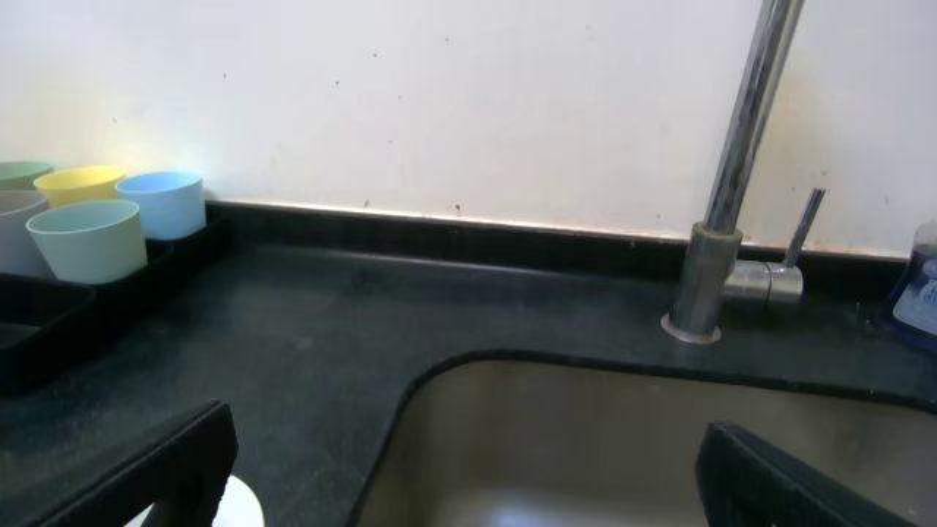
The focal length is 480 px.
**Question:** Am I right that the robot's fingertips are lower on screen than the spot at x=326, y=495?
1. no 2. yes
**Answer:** 1.

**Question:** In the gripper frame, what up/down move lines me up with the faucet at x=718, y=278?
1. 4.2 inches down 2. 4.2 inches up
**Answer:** 1.

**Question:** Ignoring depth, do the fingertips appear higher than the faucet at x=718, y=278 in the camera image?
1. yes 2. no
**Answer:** 2.

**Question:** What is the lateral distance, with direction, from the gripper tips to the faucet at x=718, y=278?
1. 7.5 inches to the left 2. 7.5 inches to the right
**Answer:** 2.

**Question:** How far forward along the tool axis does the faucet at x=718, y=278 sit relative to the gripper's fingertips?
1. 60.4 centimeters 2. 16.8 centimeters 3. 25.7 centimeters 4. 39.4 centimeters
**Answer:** 3.

